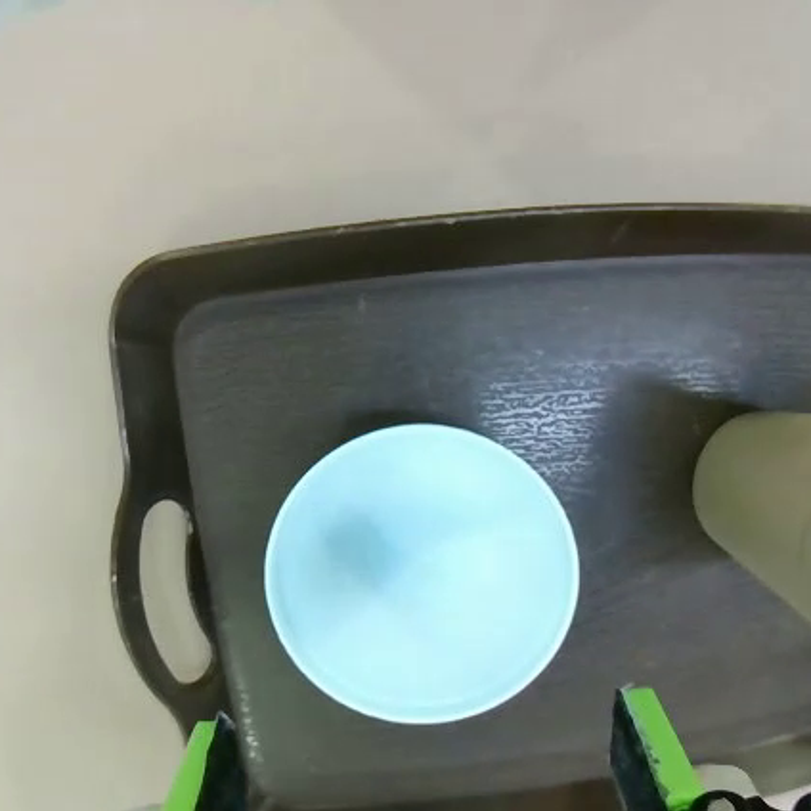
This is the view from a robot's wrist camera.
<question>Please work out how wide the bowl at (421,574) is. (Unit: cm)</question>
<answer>11.4 cm</answer>
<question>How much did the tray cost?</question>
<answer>I can't tell its price from the photo.</answer>
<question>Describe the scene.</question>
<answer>A dark tray with a cut-out handle rests on a pale surface. A round, pale blue bowl sits on it, and a pale, rounded object is partly visible at the right. Two bright green and black gripper fingers show at the bottom edge.</answer>
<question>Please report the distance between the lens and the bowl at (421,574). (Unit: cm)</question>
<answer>28.2 cm</answer>
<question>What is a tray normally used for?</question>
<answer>It is normally used for carrying or serving food, drinks and dishes.</answer>
